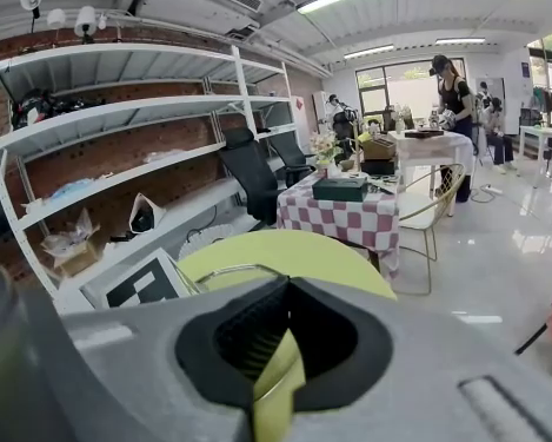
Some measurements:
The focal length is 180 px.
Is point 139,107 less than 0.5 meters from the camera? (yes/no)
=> No
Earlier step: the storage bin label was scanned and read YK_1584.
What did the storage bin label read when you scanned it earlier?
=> The storage bin label read YK_1584.
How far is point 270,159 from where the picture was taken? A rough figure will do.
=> 2.6 meters
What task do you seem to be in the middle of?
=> No clear task can be made out; my gripper is just facing a room with shelves, tables and people.
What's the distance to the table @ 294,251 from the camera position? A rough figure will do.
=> 0.5 meters
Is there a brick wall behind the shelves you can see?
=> Yes, there is.
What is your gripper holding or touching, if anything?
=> Nothing that I can make out.
